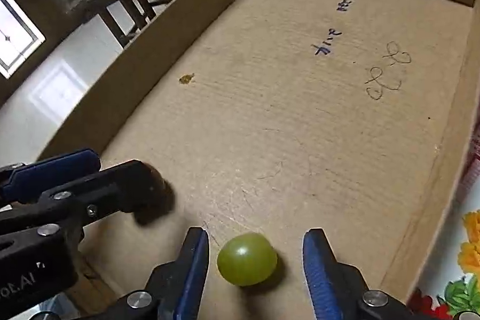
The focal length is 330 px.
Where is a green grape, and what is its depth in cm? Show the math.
Position in the image: (248, 258)
Edges: (220, 273), (272, 247)
Apparent size = √((272 − 220)² + (273 − 247)²) = 58 px
Physical size ≈ 2.3 cm
Distance from the camera = focal length × physical size / apparent size = 330 × 2.3 / 58 = 13.1 cm
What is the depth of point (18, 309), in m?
0.064
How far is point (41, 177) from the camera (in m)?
0.143
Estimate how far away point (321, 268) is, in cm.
9.4
